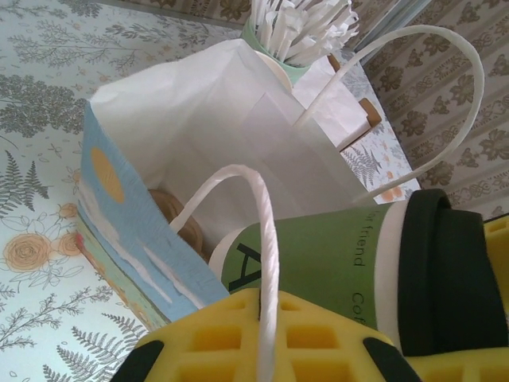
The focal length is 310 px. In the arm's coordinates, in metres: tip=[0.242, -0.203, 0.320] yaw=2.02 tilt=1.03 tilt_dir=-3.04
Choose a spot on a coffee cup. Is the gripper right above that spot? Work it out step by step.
Coffee cup: at (326, 259)
Where the gripper would land: (123, 340)
Offset right in the picture ≈ 0.029 m
Offset up in the picture ≈ 0.019 m
Picture right, in the arm's axes = (cos(yaw), sin(yaw)) = (cos(2.02), sin(2.02)) = (-0.434, 0.901)
Picture up, in the arm's axes = (-sin(yaw), cos(yaw)) = (-0.901, -0.434)
Move = offset right × picture right + offset up × picture up = 0.029 × (-0.434, 0.901) + 0.019 × (-0.901, -0.434) = (-0.030, 0.018) m
New position = tip + move = (0.242, -0.203) + (-0.030, 0.018) = (0.212, -0.185) m
Length of the move = √((-0.030)² + 0.018²) = 0.035 m
Lined up (within 0.02 m)? 0.035 ≥ 0.02, so no
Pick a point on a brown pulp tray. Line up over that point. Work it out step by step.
Brown pulp tray: at (169, 208)
Where the gripper would land: (123, 340)
Offset right in the picture ≈ 0.019 m
Offset up in the picture ≈ 0.141 m
Picture right, in the arm's axes = (cos(yaw), sin(yaw)) = (cos(2.02), sin(2.02)) = (-0.434, 0.901)
Picture up, in the arm's axes = (-sin(yaw), cos(yaw)) = (-0.901, -0.434)
Move = offset right × picture right + offset up × picture up = 0.019 × (-0.434, 0.901) + 0.141 × (-0.901, -0.434) = (-0.135, -0.044) m
New position = tip + move = (0.242, -0.203) + (-0.135, -0.044) = (0.107, -0.247) m
Length of the move = √((-0.135)² + (-0.044)²) = 0.142 m
Lined up already (within 0.02 m)? 0.142 ≥ 0.02, so no
